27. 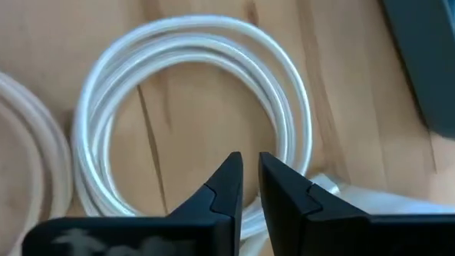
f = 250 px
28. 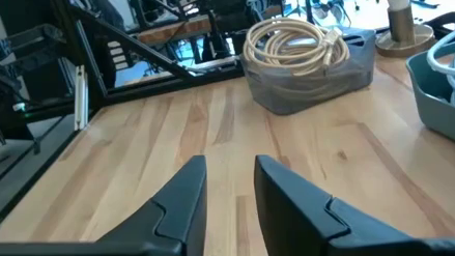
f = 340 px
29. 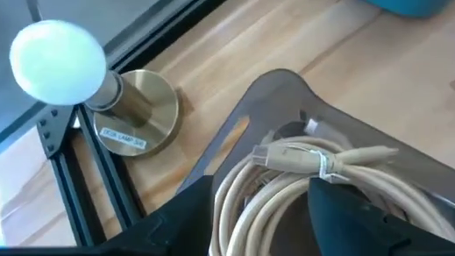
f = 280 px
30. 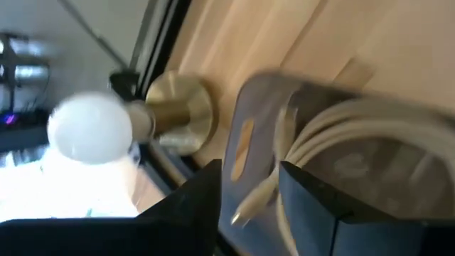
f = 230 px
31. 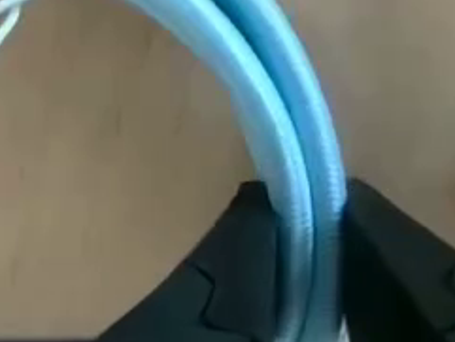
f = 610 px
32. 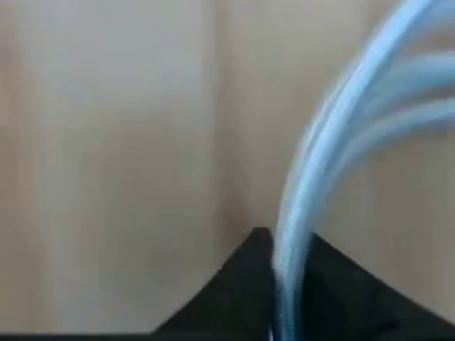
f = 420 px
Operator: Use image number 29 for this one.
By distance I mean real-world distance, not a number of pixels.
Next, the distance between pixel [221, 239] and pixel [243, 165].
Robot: Approximately 5.1 cm.
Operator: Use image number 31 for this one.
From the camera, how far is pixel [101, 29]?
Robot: Its depth is about 12.1 cm.
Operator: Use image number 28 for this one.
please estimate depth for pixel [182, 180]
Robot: Depth: 8.6 cm.
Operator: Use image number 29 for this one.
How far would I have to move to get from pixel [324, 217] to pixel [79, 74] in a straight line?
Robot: It's about 20.2 cm.
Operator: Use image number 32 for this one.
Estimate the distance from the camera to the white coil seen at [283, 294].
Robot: The depth is 8.7 cm.
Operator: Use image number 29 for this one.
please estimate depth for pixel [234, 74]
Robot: Somewhere near 32.2 cm.
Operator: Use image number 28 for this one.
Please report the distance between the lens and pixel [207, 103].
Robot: Depth: 65.4 cm.
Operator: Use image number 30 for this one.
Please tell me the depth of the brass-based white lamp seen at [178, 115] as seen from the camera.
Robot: It's 26.8 cm away.
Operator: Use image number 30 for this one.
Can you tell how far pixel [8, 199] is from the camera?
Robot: Around 259.6 cm.
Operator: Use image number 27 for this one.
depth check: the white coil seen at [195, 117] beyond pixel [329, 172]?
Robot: no
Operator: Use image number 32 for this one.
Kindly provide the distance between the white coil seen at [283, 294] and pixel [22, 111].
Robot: Roughly 7.3 cm in a straight line.
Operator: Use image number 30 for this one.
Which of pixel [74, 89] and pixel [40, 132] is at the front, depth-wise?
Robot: Going with pixel [74, 89].
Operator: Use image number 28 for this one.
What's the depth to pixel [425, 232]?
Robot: Estimated at 28.5 cm.
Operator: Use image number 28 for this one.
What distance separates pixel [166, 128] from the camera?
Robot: Around 59.6 cm.
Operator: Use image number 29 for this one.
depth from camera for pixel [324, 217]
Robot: About 8.8 cm.
